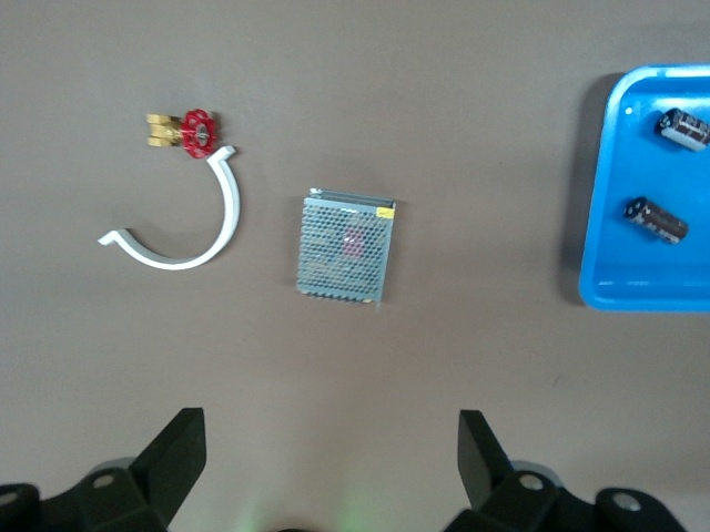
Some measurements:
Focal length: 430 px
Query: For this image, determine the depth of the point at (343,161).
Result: 19.4 inches.
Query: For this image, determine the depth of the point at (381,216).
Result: 18.5 inches.
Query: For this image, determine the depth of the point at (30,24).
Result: 18.3 inches.
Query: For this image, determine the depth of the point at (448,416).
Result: 23.2 inches.
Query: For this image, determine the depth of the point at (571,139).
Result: 18.7 inches.
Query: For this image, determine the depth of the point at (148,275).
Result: 21.5 inches.
